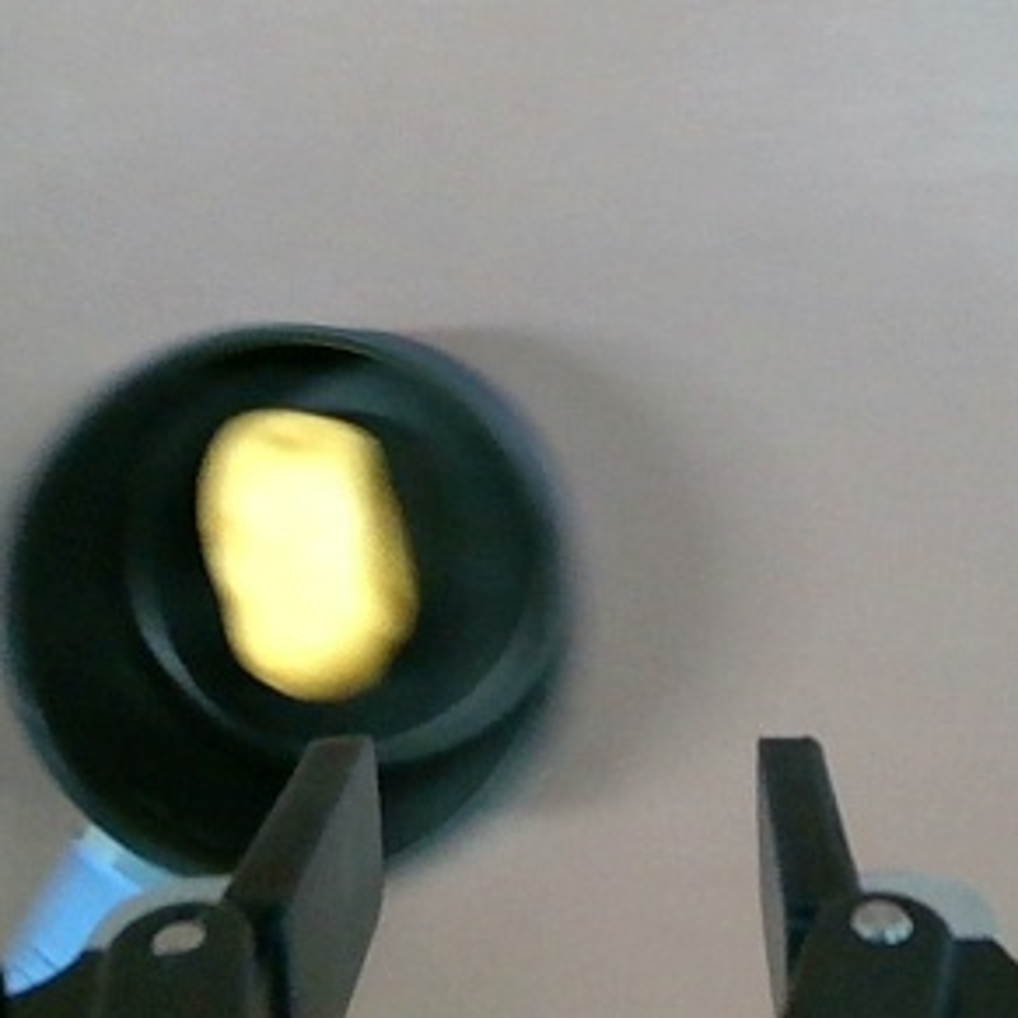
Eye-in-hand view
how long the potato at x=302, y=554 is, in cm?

9.8

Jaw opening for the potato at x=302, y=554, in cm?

6.3

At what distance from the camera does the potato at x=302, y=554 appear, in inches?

16.6

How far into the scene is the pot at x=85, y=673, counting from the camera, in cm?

41.9

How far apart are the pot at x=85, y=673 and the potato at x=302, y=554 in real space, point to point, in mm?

77

